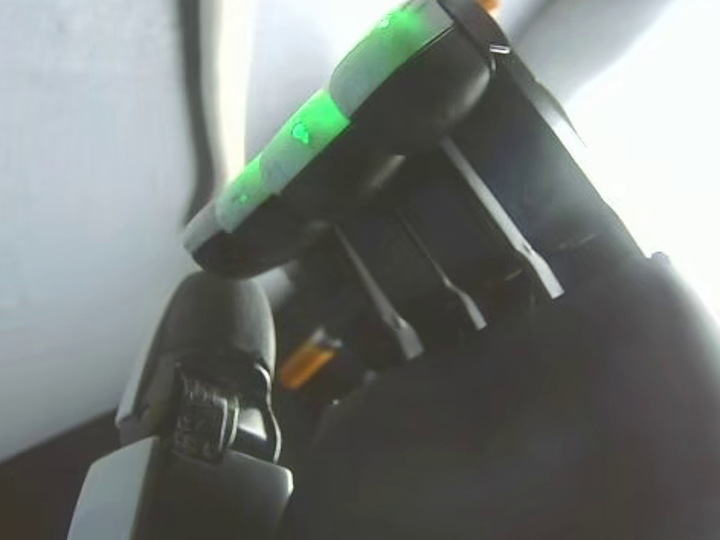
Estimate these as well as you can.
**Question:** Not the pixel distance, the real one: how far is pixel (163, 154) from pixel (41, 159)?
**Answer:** ~0.070 metres

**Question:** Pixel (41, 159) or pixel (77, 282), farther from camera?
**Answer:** Pixel (77, 282) is deeper.

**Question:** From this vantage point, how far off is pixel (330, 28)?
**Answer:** 0.321 metres, roughly.

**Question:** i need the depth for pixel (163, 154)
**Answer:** 0.334 metres, roughly.

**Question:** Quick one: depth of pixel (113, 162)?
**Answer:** 0.314 metres or so.

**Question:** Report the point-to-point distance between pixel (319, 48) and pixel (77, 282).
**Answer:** Just about 0.253 metres.

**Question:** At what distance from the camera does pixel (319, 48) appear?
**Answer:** Looks like 0.331 metres.

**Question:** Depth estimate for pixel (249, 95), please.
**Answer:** 0.330 metres, roughly.

